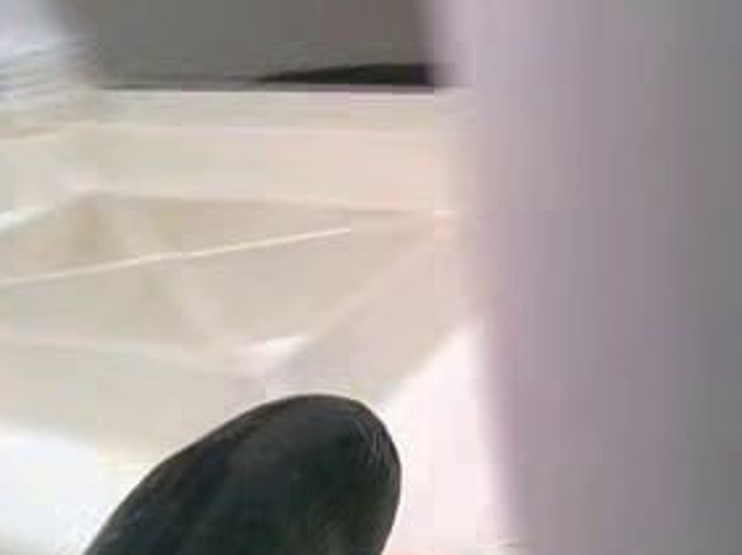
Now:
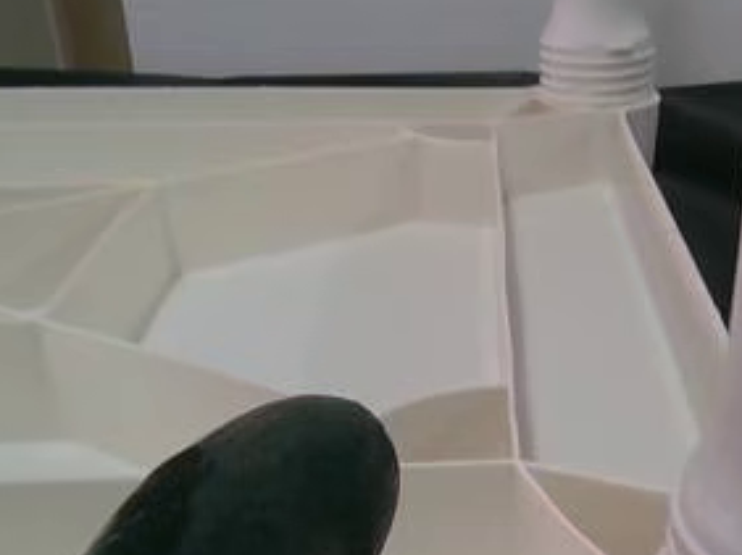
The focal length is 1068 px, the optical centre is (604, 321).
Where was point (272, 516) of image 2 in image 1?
on the gripper
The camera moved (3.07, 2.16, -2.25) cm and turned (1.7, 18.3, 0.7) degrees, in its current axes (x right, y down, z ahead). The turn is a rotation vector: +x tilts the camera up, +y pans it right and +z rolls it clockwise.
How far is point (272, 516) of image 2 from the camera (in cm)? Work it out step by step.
In image 1: it moves with the camera, so can't triangulate
Depth by eye ≈ 7.5 cm
